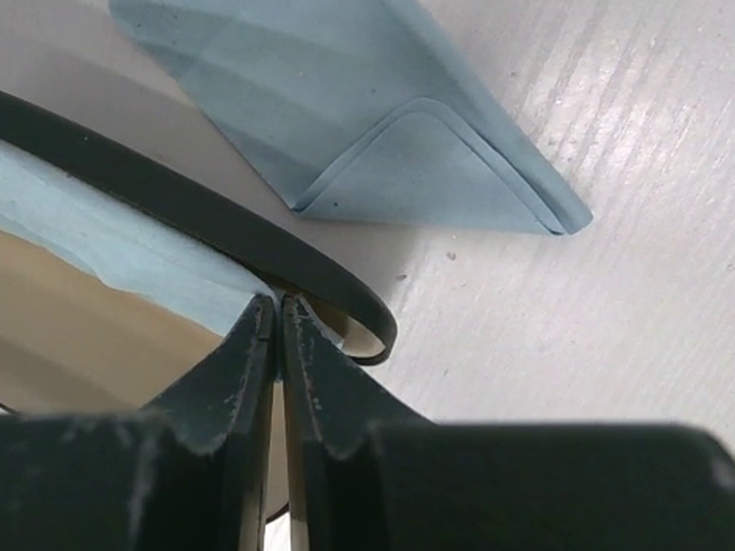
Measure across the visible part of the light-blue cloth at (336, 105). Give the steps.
Actual size ≈ 6.6 cm
Endpoints: (262, 176), (430, 17)
Apparent size = √((430 − 262)² + (176 − 17)²) = 231 px
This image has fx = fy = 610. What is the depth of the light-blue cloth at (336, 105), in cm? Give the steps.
Distance = focal length × actual size ÷ apparent size = 610 × 6.6 ÷ 231 = 17.4 cm
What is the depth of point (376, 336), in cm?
16.0
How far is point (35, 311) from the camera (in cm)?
21.8
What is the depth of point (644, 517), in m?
0.030
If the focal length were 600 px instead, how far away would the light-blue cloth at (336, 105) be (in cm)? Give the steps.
Distance = focal length × actual size ÷ apparent size = 600 × 6.6 ÷ 231 = 17.1 cm
